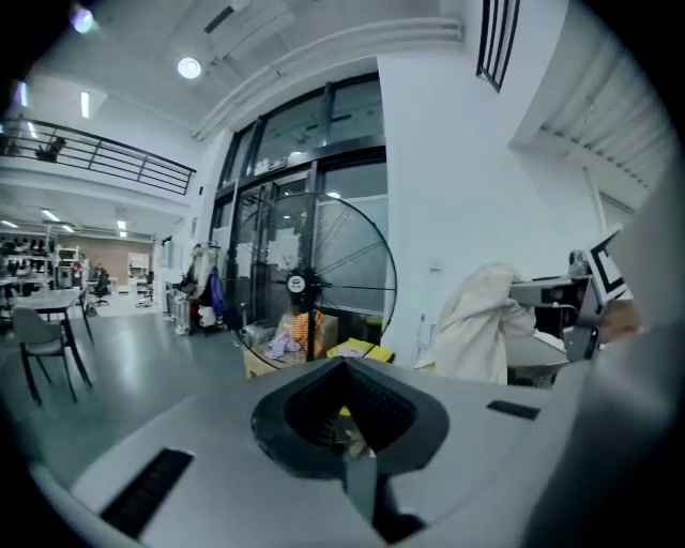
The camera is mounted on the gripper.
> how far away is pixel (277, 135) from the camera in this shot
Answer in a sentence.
The range from the camera to pixel (277, 135) is 244 cm.
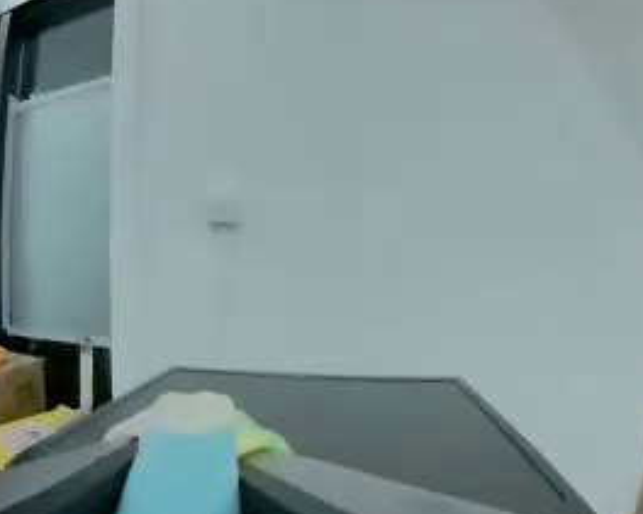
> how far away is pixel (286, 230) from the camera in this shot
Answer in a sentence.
The range from the camera to pixel (286, 230) is 102 cm.
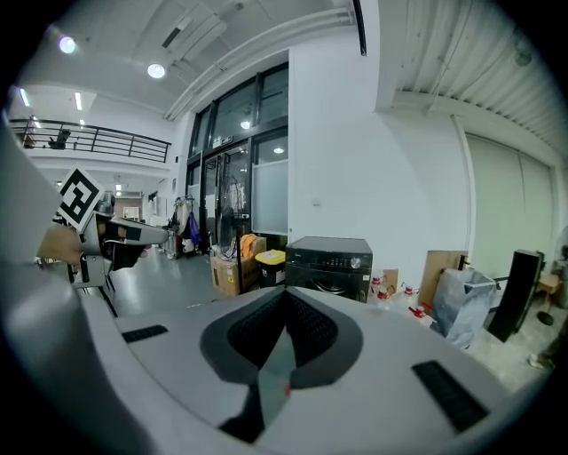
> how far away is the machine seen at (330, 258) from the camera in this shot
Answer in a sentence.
The range from the camera to the machine seen at (330, 258) is 82 cm.
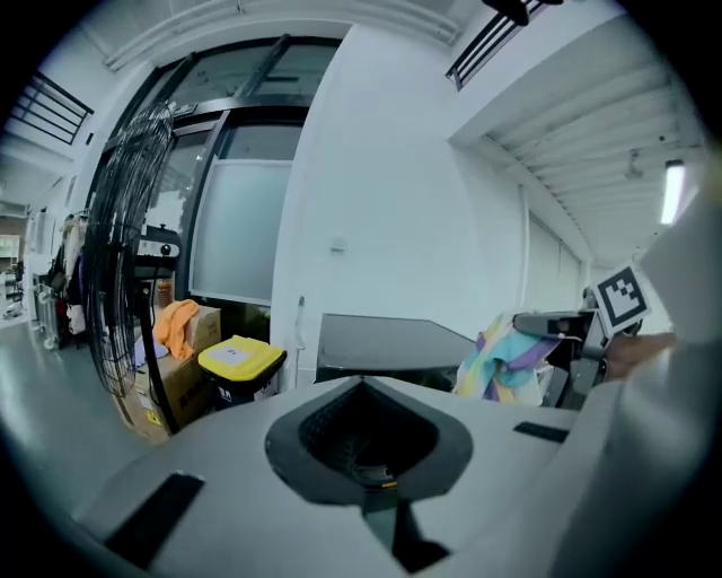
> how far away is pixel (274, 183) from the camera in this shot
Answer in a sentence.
The range from the camera to pixel (274, 183) is 122 cm.
